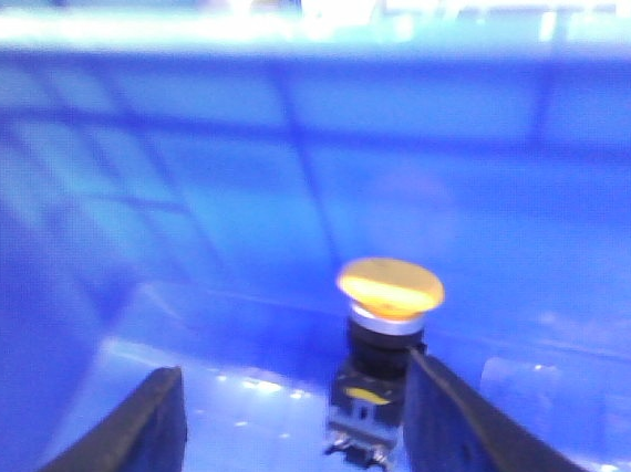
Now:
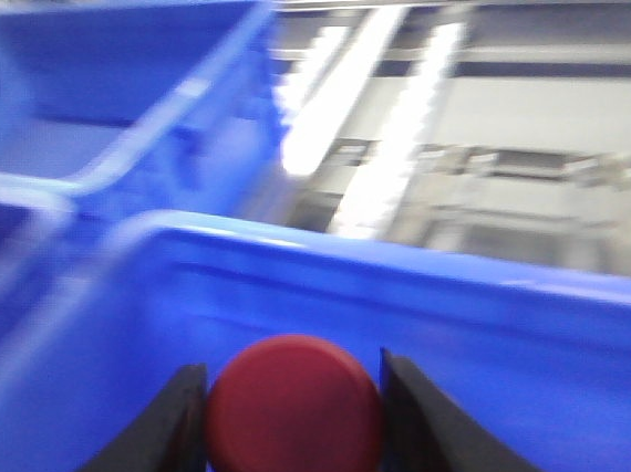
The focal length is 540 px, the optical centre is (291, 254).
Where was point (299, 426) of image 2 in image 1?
moved
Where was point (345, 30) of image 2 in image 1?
out of view
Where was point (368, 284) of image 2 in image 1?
[288, 100]
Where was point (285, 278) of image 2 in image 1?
[162, 109]
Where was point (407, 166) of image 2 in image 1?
out of view
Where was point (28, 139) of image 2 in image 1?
out of view
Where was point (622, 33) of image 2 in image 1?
out of view
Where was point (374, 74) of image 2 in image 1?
out of view
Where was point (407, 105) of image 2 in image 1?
out of view
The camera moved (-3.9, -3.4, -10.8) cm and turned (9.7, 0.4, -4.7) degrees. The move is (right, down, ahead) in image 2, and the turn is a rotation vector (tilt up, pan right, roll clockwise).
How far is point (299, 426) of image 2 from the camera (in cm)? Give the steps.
Same point in image 1: it moved, so can't triangulate
Depth ~ 9.8 cm
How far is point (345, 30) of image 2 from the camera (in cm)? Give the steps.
Same point in image 1: out of view, so can't triangulate
Depth ~ 94.0 cm
